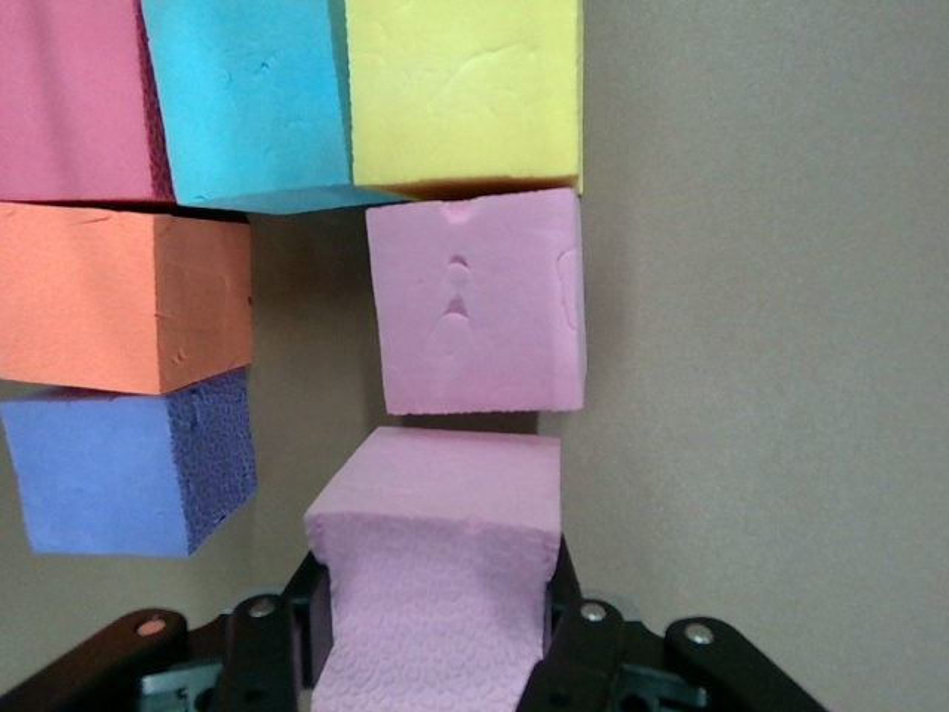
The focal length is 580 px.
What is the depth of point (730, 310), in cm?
20.3
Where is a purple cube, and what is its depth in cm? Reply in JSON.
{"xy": [126, 467], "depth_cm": 19.7}
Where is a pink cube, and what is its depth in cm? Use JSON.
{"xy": [435, 570], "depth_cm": 12.7}
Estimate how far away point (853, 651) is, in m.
0.216
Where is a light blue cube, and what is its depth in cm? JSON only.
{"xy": [249, 97], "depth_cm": 16.4}
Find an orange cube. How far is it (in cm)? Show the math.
Pixel: (120, 294)
Edge pixels: (119, 391), (130, 211)
Size in the image = √((130 - 119)² + (391 - 211)²) = 180 px
True size ≈ 5.9 cm
Depth = focal length × true size / size in the image = 580 × 5.9 / 180 = 19.0 cm
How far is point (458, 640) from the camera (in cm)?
12.8
